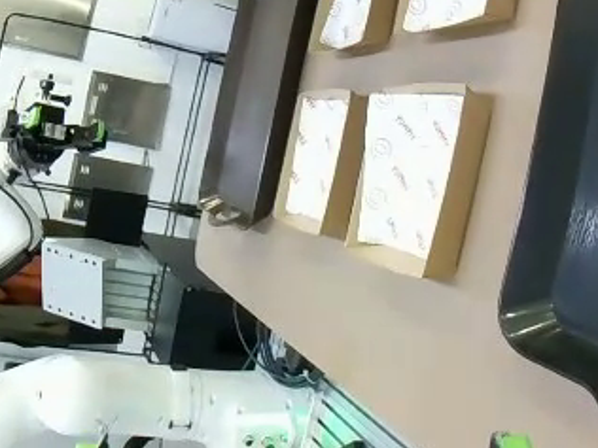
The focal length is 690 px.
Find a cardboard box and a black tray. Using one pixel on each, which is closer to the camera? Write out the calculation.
Cardboard box: pixel (441, 205), depth ≈ 48.1 cm
Black tray: pixel (256, 48), depth ≈ 101.7 cm
Depths: 48.1 < 101.7
Closer to the camera: cardboard box
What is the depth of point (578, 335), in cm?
36.9
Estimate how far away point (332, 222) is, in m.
0.67
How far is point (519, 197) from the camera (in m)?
0.44
